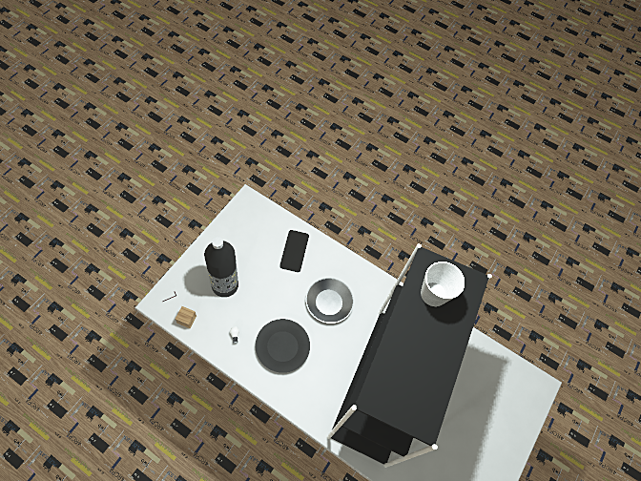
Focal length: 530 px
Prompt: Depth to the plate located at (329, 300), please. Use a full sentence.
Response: Judging by eye, the plate located at (329, 300) is 1.73 m from the camera.

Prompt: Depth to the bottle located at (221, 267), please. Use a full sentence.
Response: Judging by eye, the bottle located at (221, 267) is 1.50 m from the camera.

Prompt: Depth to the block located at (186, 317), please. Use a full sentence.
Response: Judging by eye, the block located at (186, 317) is 1.61 m from the camera.

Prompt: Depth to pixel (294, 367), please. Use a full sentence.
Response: Judging by eye, pixel (294, 367) is 1.61 m from the camera.

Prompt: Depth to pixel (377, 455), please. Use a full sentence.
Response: Judging by eye, pixel (377, 455) is 1.52 m from the camera.

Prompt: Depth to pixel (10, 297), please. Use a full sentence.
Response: Judging by eye, pixel (10, 297) is 2.45 m from the camera.

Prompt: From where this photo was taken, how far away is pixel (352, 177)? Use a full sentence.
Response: From the viewpoint of this photo, pixel (352, 177) is 2.94 m away.

